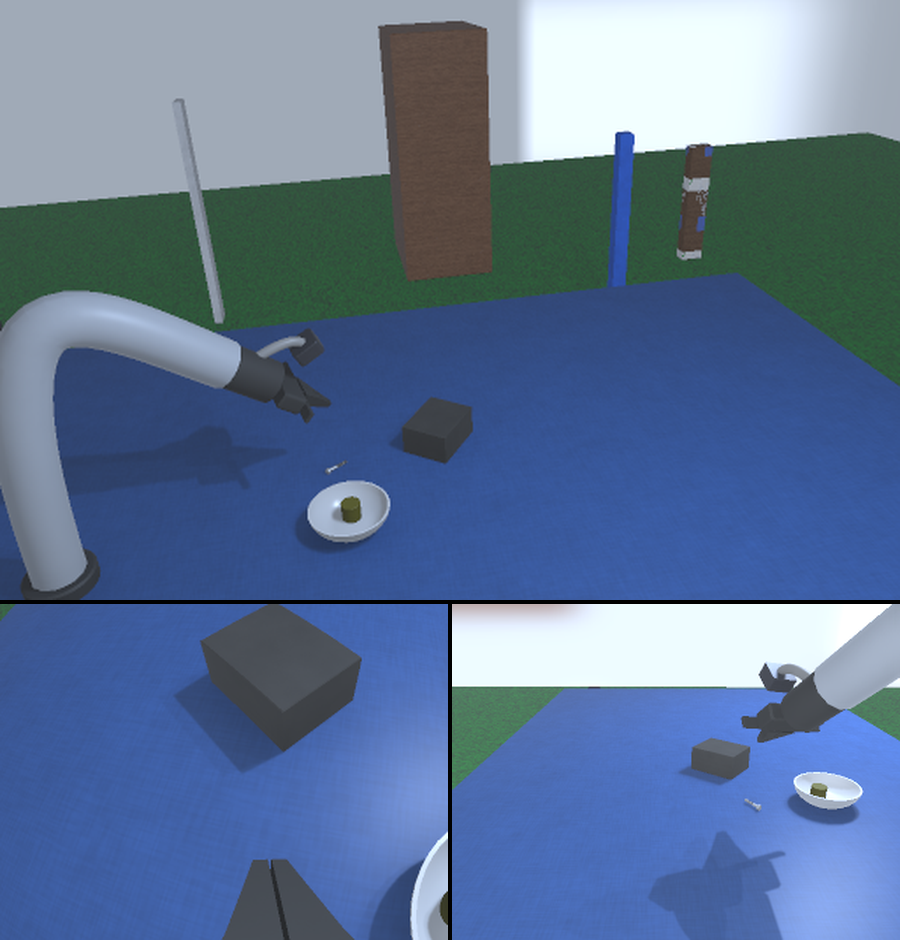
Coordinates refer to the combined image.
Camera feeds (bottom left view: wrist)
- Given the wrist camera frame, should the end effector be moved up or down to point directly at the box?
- up
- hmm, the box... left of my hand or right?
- right
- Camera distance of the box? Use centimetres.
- approximately 21.6 cm
